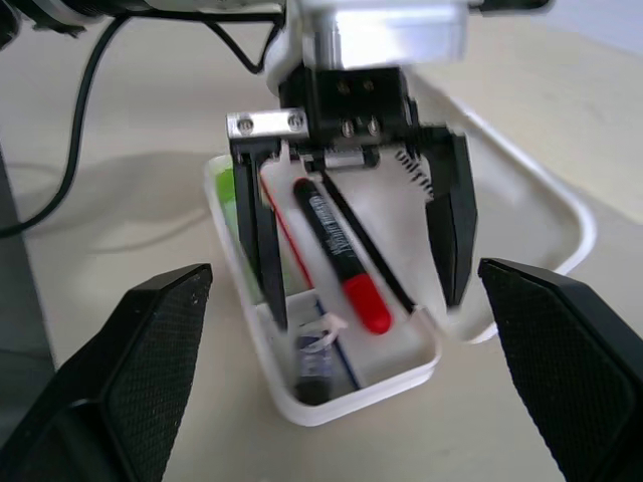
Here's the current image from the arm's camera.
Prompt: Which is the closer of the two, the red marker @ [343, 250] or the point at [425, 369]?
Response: The point at [425, 369] is closer to the camera.

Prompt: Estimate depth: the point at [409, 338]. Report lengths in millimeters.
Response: It's 223 millimeters away.

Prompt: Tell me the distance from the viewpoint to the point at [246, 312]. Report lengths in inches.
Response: It's roughly 9.1 inches from the lens.

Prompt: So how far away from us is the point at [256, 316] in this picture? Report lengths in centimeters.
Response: It's about 22.8 centimeters away.

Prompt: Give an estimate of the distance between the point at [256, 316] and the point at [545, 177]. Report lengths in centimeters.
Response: That's roughly 16.7 centimeters.

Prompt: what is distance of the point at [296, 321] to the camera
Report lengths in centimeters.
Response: I'd estimate 22.5 centimeters.

